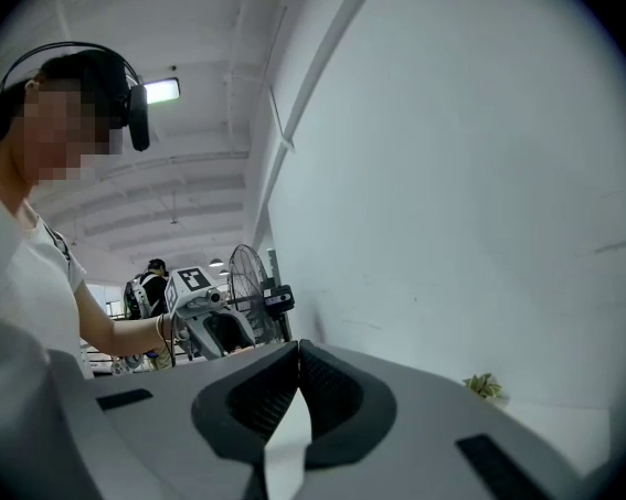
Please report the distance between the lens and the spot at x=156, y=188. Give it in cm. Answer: 245.3 cm
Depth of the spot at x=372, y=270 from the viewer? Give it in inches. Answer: 22.9 in
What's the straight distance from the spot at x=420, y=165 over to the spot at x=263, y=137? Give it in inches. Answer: 70.3 in
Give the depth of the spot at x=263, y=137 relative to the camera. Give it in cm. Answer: 159.3 cm
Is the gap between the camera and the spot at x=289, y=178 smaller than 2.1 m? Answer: yes
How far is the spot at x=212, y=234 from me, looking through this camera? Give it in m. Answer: 4.699 m
